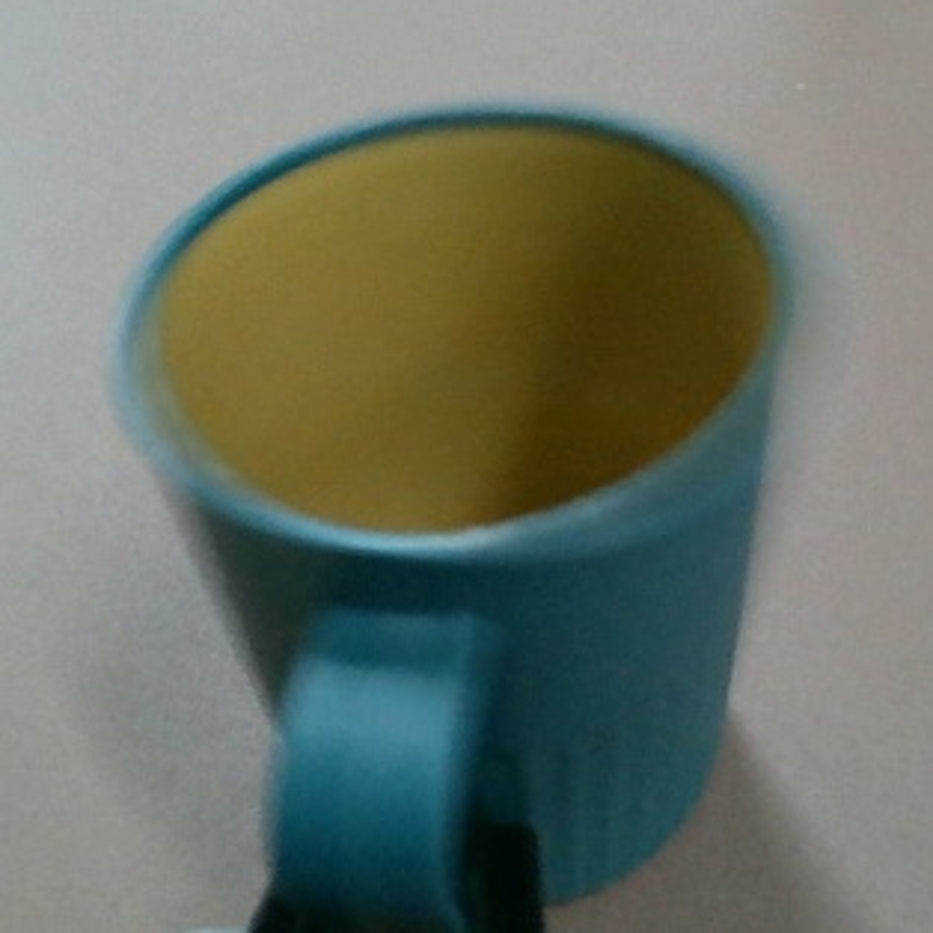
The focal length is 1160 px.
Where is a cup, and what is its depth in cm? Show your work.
Position in the image: (453, 355)
Endpoints: (388, 121), (629, 868)
Size in the image = √((629 − 388)² + (868 − 121)²) = 785 px
True size ≈ 11.6 cm
Distance = focal length × true size / size in the image = 1160 × 11.6 / 785 = 17.1 cm
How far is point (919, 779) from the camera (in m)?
0.19
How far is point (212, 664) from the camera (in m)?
0.22
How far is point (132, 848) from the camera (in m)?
0.20
